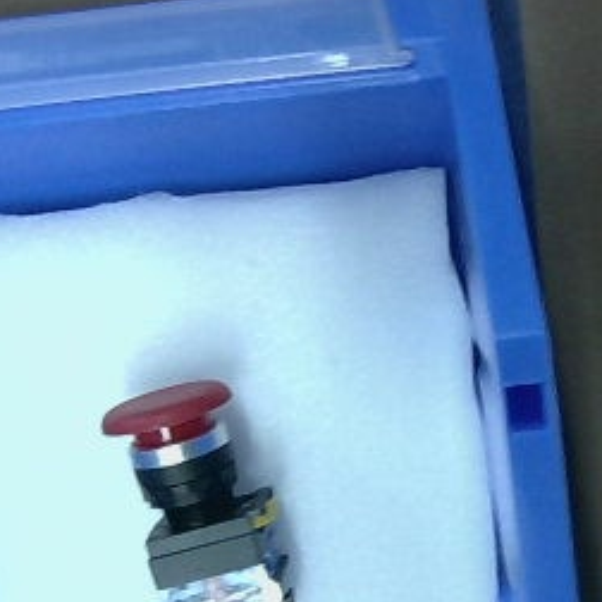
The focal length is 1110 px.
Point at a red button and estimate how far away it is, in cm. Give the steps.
Position in the image: (175, 414)
Opposite edges: (105, 432), (228, 401)
Apparent size = sqrt((228 - 105)^2 + (432 - 401)^2) = 127 px
Physical size: about 3.6 cm
Distance = focal length * physical size / apparent size = 1110 * 3.6 / 127 = 31.5 cm
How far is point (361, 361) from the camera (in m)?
0.339
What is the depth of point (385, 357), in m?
0.339
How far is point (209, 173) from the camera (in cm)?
32.8
